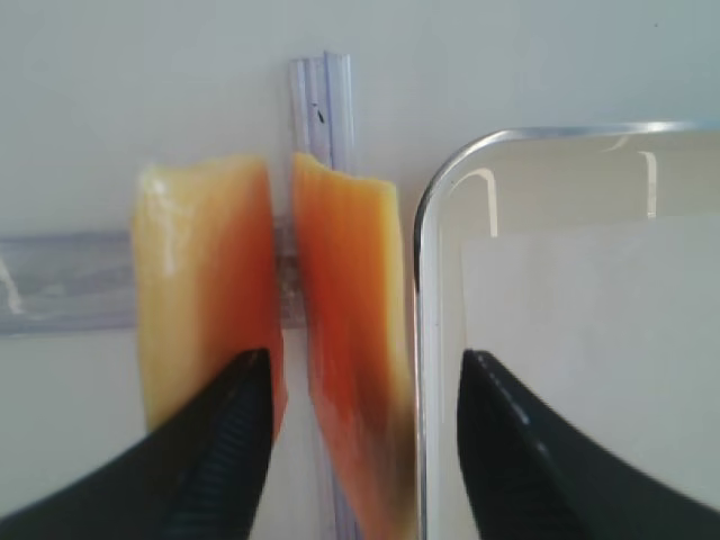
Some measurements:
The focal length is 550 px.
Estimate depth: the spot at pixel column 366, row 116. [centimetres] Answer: 17.6 cm.
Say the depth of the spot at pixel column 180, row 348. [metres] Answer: 0.092 m.
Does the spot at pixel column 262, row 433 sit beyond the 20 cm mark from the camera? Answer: No.
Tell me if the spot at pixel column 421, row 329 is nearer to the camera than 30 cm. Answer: Yes.
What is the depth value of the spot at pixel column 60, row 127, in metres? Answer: 0.177 m.
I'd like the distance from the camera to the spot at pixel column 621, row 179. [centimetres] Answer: 18.5 cm.
